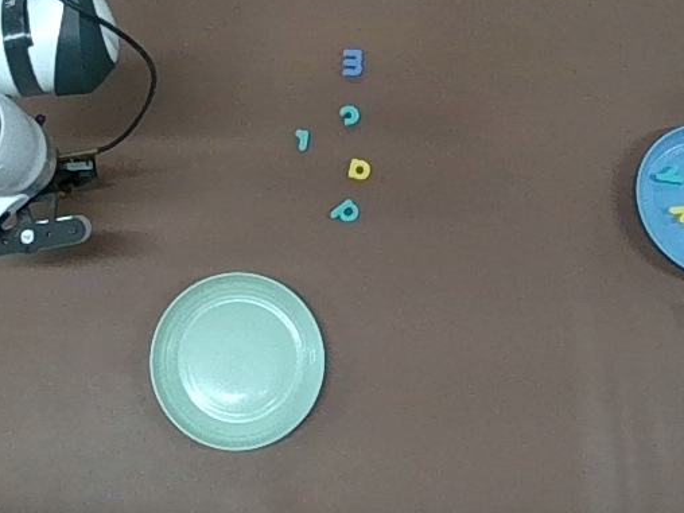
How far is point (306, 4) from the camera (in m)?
1.186
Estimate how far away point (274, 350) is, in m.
1.031
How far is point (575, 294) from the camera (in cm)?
105.3
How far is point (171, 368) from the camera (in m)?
1.019
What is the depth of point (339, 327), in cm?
104.2
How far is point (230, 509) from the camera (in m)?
0.980
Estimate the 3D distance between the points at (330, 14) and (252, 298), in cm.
39.6
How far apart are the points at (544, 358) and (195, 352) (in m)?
0.410
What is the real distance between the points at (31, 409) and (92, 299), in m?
0.142
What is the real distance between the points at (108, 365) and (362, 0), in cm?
57.5
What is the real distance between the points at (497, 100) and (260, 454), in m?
0.532
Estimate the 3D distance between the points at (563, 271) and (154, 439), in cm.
52.6
